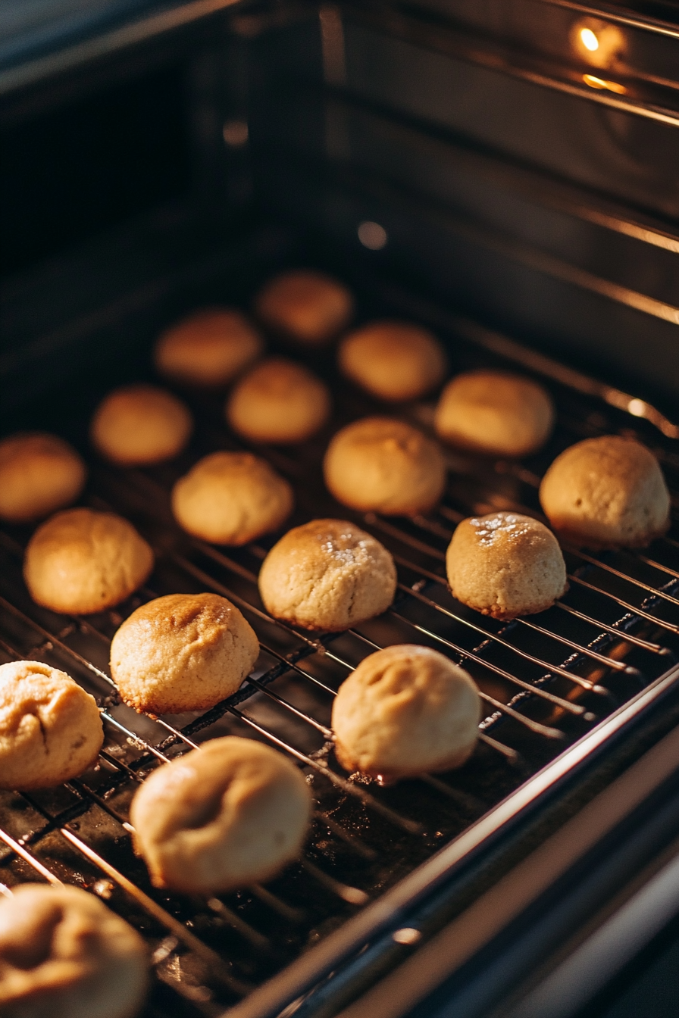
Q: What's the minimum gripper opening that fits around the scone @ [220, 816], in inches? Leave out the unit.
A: 2.3
